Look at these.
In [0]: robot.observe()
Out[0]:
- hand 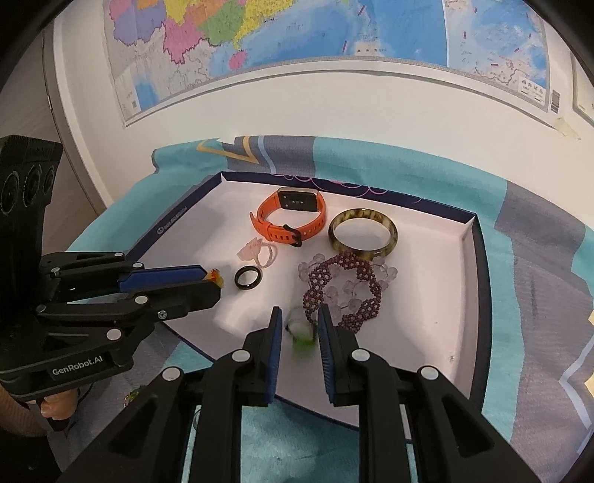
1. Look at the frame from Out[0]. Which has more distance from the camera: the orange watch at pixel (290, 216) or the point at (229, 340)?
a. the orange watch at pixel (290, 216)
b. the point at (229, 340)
a
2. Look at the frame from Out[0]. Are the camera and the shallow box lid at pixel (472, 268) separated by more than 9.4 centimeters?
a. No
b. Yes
b
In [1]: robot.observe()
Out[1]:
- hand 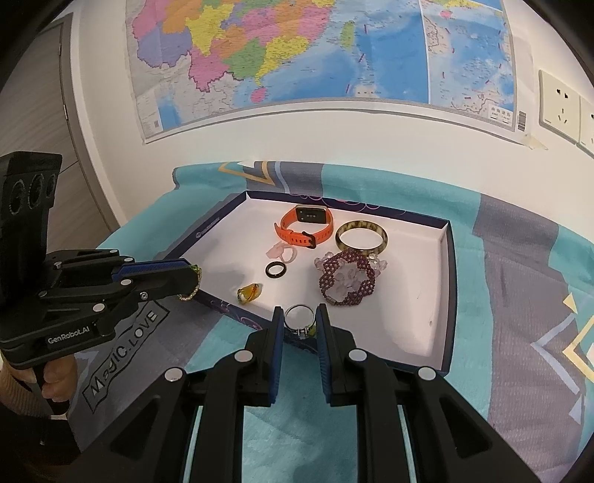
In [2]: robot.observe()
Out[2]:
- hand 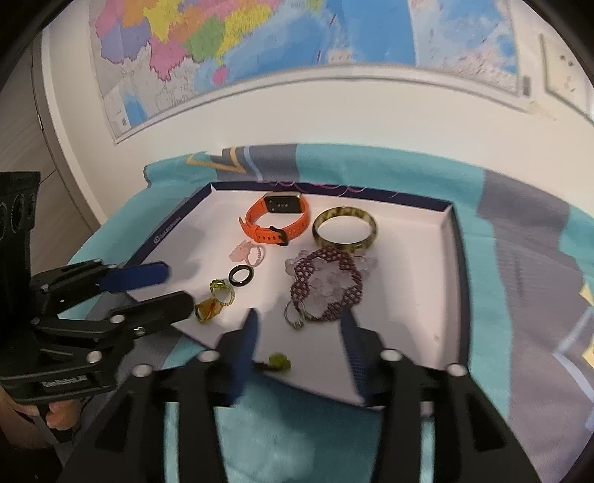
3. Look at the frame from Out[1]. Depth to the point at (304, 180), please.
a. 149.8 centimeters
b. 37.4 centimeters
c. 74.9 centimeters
b
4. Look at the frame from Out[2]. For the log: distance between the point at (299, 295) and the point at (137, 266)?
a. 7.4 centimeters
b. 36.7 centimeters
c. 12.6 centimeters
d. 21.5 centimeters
c
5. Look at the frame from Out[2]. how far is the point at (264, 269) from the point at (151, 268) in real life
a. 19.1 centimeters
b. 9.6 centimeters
b
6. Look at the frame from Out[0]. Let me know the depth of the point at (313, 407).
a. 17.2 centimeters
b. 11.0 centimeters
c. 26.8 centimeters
b
